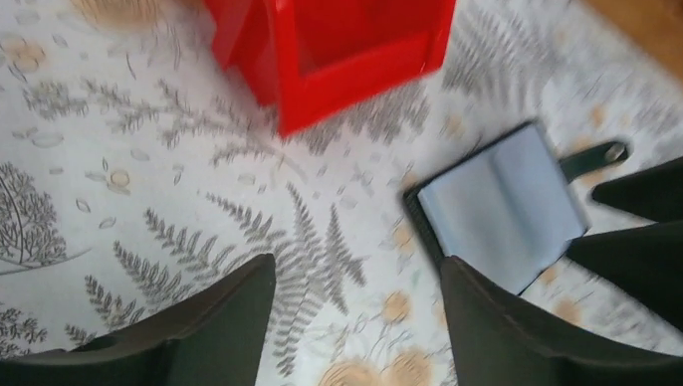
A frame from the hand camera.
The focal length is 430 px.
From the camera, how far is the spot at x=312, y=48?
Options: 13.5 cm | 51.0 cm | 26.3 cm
26.3 cm
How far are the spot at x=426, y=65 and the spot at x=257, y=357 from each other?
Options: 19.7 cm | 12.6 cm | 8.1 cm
19.7 cm
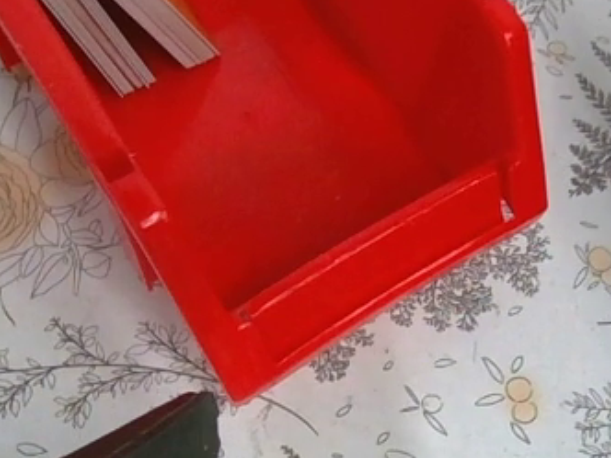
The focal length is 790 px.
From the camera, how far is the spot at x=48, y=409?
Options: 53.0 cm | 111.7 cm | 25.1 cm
25.1 cm
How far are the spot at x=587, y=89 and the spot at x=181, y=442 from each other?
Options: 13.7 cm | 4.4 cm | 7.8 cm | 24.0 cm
24.0 cm
